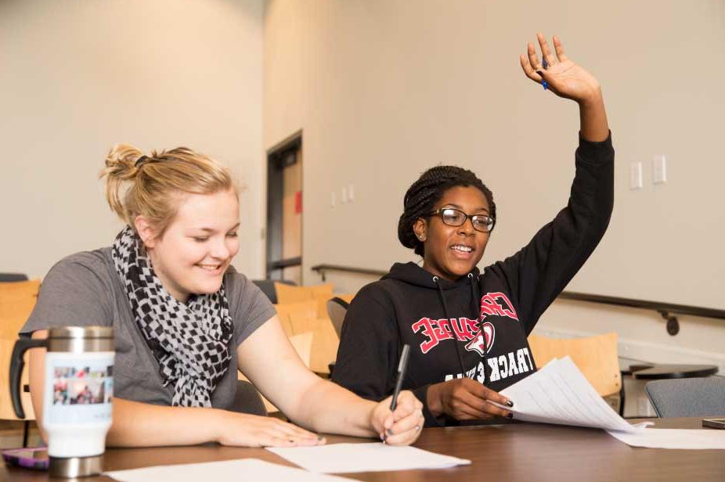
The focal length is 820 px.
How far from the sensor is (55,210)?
879 centimetres

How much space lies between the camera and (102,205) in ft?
29.6

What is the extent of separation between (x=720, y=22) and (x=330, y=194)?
462 cm

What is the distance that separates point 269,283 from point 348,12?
8.38 ft

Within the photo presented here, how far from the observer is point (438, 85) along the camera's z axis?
17.3 ft

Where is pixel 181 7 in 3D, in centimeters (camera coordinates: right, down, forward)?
(-208, -268, 945)

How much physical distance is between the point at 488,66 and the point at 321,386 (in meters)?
3.50

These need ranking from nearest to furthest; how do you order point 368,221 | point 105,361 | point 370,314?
point 105,361
point 370,314
point 368,221

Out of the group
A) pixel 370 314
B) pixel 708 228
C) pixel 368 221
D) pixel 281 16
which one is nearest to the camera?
pixel 370 314

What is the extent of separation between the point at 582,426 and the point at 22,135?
850 cm

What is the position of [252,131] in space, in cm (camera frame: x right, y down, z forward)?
(-129, -129, 967)

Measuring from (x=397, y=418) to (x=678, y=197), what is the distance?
2384mm

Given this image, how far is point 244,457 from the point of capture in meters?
1.11

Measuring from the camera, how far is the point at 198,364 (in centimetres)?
150

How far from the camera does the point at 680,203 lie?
324cm

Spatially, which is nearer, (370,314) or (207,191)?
(207,191)

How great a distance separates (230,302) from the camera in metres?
1.62

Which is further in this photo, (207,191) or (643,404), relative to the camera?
(643,404)

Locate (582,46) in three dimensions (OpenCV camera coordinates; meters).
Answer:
(1.03, -0.91, 3.84)

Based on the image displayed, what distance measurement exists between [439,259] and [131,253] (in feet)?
2.70

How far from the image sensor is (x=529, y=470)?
1020 millimetres

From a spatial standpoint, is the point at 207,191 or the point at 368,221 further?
the point at 368,221

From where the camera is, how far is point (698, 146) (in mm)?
3152
